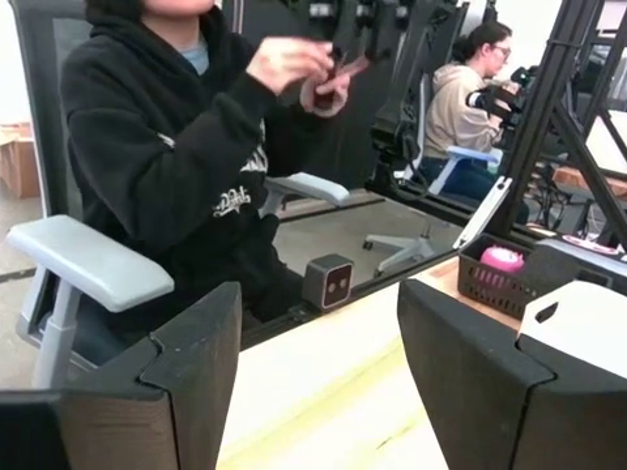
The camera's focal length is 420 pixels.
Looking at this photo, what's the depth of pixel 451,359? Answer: 8.1 cm
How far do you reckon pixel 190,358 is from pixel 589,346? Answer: 39.8 cm
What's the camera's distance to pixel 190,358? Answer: 6.7 cm
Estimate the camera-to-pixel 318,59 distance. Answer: 50.8 cm
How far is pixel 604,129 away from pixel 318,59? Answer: 158.8 cm
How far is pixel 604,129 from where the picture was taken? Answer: 165.1 cm
